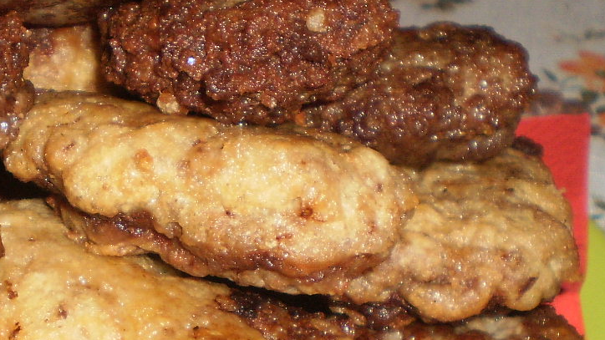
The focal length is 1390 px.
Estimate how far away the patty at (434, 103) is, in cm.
26.4
